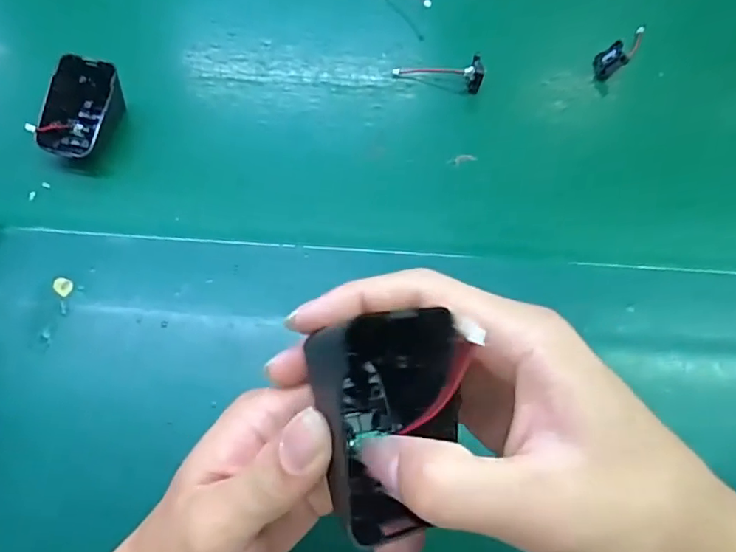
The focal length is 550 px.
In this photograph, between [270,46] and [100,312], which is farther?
[270,46]

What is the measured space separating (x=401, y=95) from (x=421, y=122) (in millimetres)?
29

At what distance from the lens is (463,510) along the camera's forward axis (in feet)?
0.485

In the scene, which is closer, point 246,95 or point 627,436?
point 627,436

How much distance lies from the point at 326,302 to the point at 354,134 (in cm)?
24.1

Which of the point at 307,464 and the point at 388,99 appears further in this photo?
the point at 388,99

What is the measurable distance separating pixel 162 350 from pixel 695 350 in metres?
0.318

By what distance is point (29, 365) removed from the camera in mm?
308

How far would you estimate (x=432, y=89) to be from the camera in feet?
1.392

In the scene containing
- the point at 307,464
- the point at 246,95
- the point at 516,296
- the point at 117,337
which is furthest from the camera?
the point at 246,95

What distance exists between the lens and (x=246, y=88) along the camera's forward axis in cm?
41.2

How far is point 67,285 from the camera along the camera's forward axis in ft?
1.081

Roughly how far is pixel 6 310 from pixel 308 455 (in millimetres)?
258

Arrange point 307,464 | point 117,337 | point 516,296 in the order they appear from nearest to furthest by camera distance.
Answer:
1. point 307,464
2. point 117,337
3. point 516,296

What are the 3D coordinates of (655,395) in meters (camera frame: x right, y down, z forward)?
(0.167, 0.070, 0.337)

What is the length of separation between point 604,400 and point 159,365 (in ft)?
0.808

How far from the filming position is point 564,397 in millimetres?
165

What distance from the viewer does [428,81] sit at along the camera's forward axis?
0.431 metres

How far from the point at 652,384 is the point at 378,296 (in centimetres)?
23.0

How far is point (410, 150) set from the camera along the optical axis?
39.9 centimetres

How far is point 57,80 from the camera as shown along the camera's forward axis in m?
0.363

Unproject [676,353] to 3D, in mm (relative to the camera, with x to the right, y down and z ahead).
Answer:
(182, 46, 342)

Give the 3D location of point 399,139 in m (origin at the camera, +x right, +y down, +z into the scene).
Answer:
(0.022, -0.100, 0.401)
